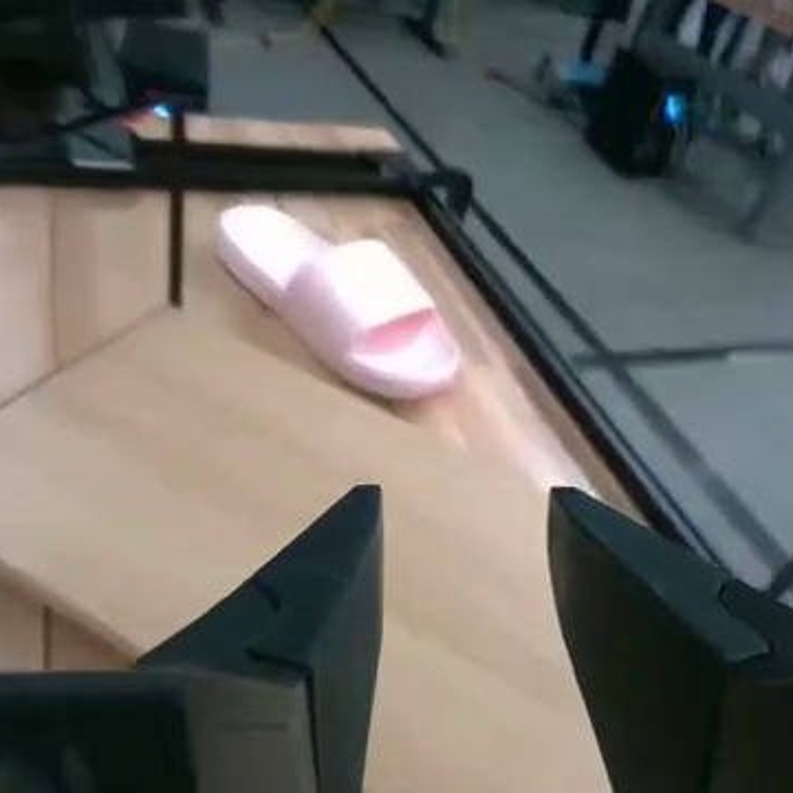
After a 8 in push forward along its pointing axis, is the end effector still shy of the pale pink slide? Write 1 for yes and 0 for no.
=> 1
Say whether the pale pink slide is left of the gripper. Write 1 for yes and 0 for no.
=> 1
